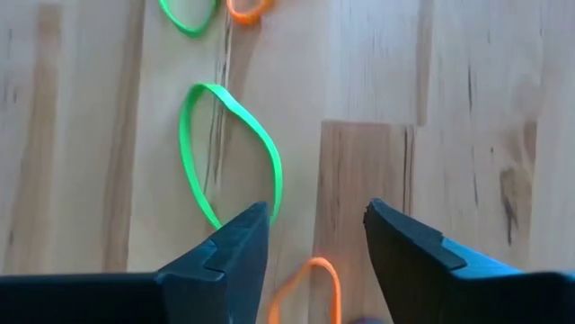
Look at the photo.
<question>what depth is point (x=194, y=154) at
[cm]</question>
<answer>about 13.4 centimetres</answer>
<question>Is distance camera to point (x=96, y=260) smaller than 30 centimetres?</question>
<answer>yes</answer>
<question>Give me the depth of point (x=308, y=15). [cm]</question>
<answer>about 12.8 centimetres</answer>
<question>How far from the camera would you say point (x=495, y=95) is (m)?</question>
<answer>about 0.119 metres</answer>
